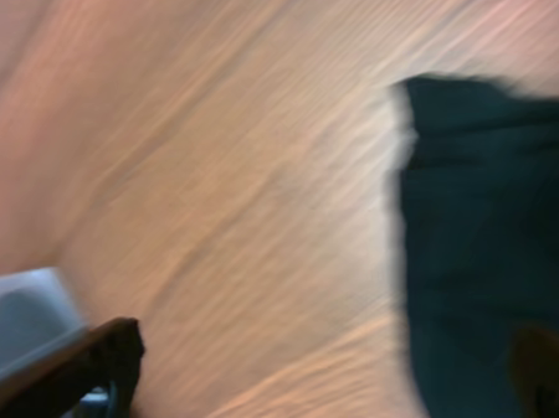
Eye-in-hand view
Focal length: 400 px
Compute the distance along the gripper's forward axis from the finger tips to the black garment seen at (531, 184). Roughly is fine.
6 in.
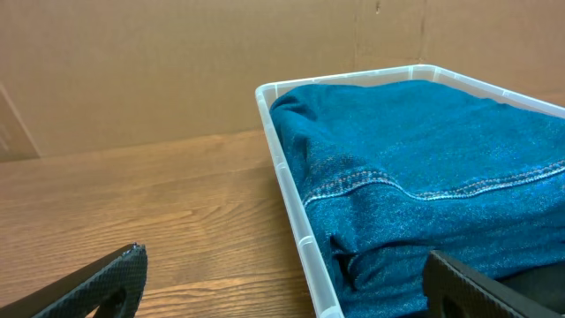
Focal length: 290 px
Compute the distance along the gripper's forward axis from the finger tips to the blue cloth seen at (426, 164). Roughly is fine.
5 in.
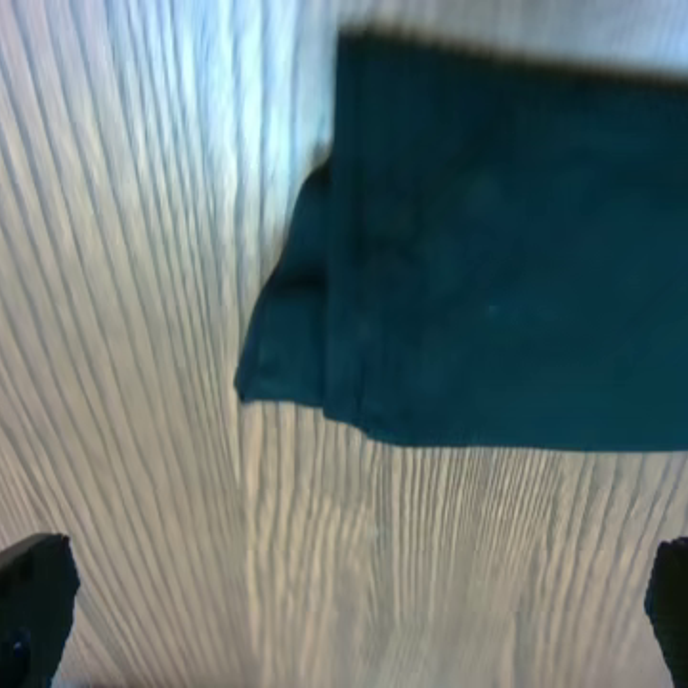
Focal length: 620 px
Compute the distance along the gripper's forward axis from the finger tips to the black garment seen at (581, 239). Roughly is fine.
5 in.
